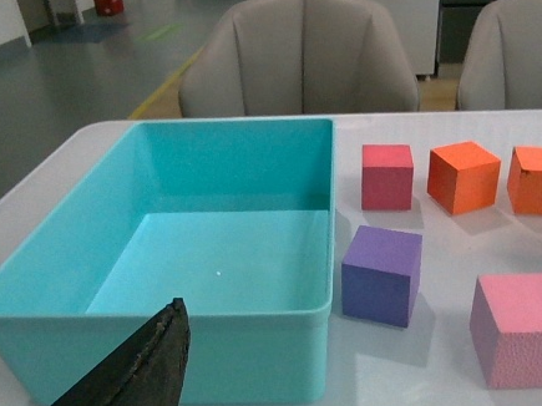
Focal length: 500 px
**How far above or below the gripper's pointing line does the block at <525, 325> sit in the in-hand camera?**
0.188 metres down

**From the wrist camera view, is the block at <525, 325> on the gripper's left side?**
Nope

**Along the gripper's pointing direction, would the block at <525, 325> lie beyond a 0.08 metres advance?**
Yep

